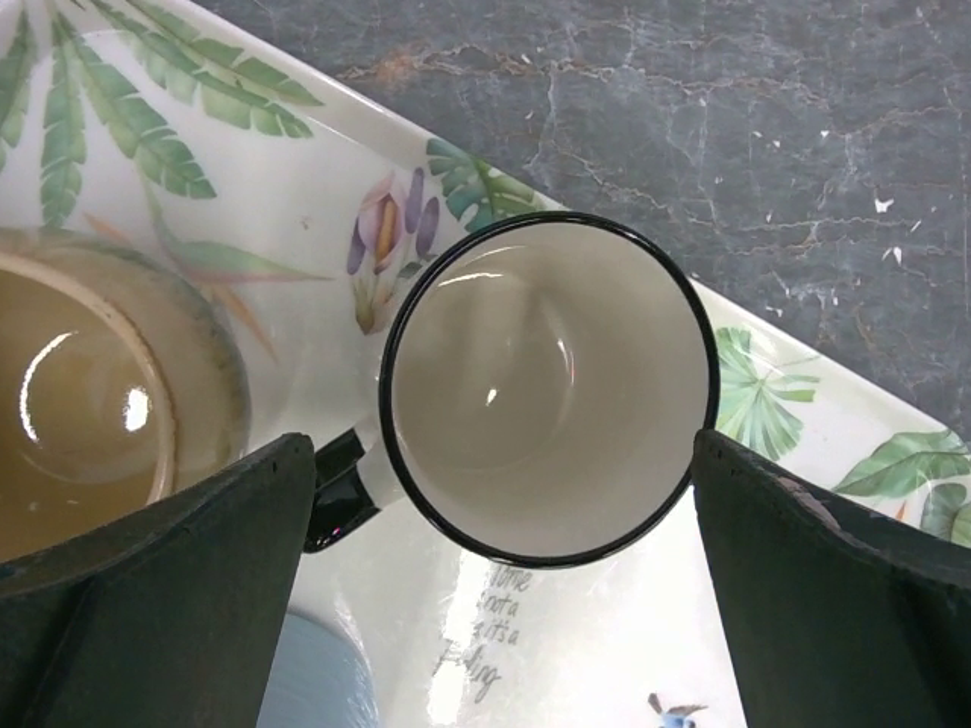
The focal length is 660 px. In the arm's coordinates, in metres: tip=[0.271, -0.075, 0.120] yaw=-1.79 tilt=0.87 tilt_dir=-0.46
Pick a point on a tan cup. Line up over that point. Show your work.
Tan cup: pixel (53, 382)
Where the gripper would land: (433, 407)
Gap right in the image ~ -0.123 m
Gap up in the image ~ 0.011 m
Image right, in the arm's axes = (cos(yaw), sin(yaw)) = (cos(-1.79), sin(-1.79)) = (-0.217, -0.976)
Image up, in the arm's axes = (-sin(yaw), cos(yaw)) = (0.976, -0.217)
Move = gap right * image right + gap up * image up = -0.123 * (-0.217, -0.976) + 0.011 * (0.976, -0.217) = (0.037, 0.118) m
New position = tip + move = (0.271, -0.075) + (0.037, 0.118) = (0.308, 0.043) m
Distance to move = sqrt(0.037**2 + 0.118**2) = 0.124 m
Lined up already (within 0.02 m)? 0.124 >= 0.02, so no
